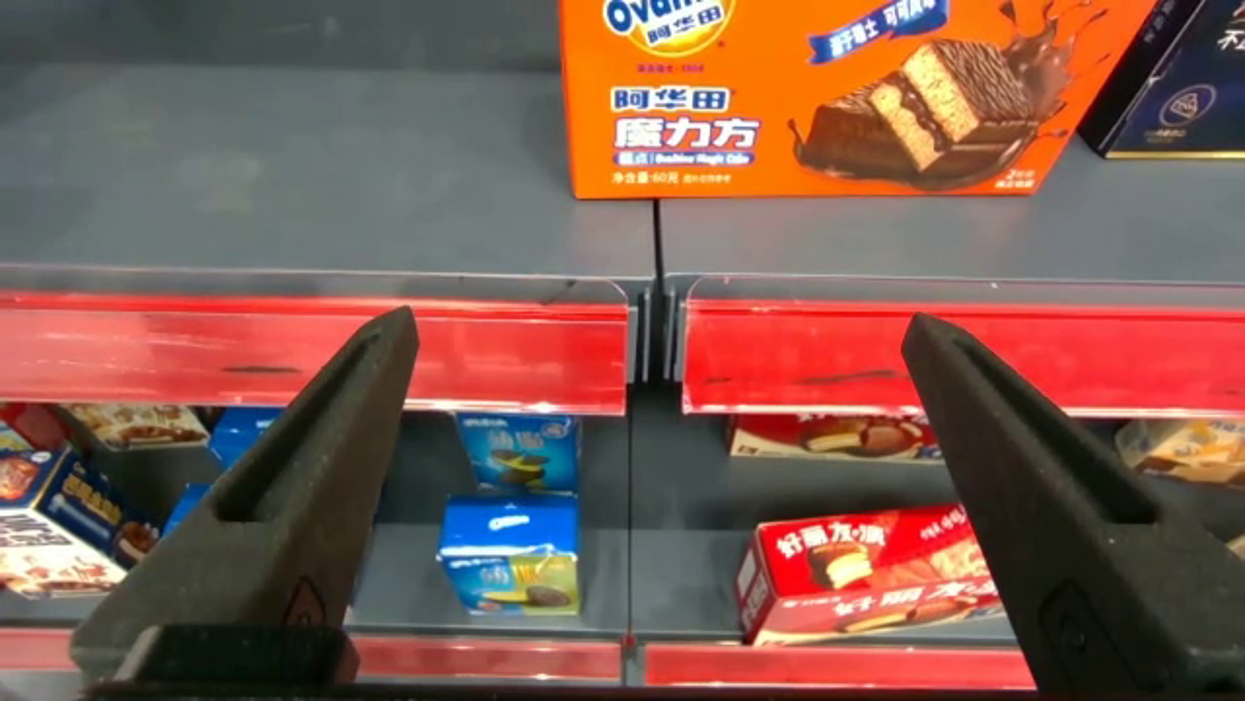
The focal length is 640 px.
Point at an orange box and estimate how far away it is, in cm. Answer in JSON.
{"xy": [818, 98], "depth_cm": 20.7}
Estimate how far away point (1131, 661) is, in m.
0.068
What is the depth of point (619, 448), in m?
0.628
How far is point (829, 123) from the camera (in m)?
0.214
